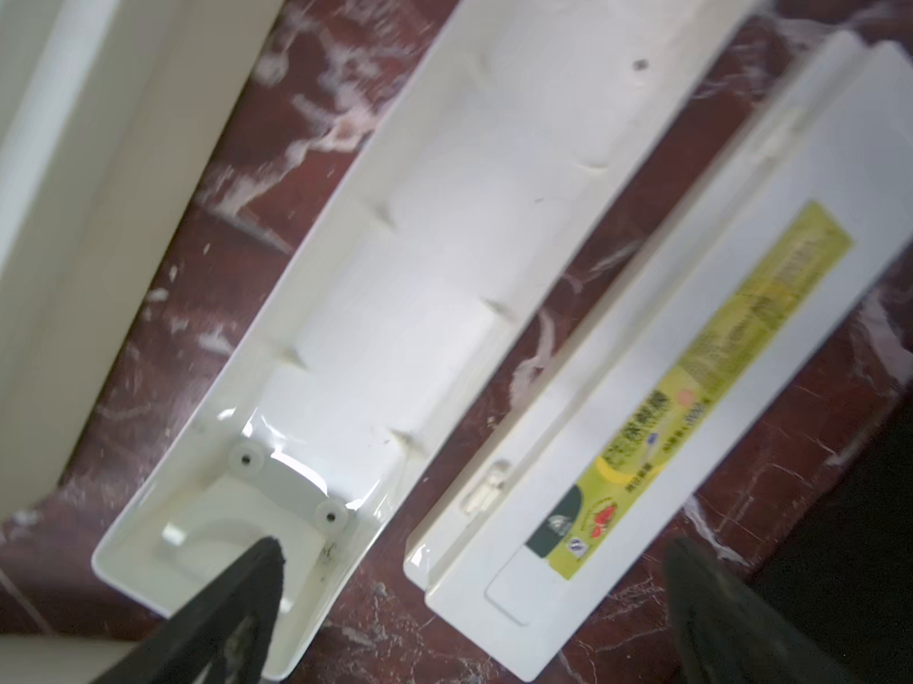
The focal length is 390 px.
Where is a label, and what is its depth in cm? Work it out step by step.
Position in the image: (812, 245)
Opposite edges: (547, 560), (833, 219)
Size in the image = sqrt((833 - 547)^2 + (560 - 219)^2) = 445 px
Actual size ≈ 21.1 cm
Depth = focal length * actual size / size in the image = 390 * 21.1 / 445 = 18.5 cm
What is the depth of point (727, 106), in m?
0.21
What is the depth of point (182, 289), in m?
0.20
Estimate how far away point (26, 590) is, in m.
0.22
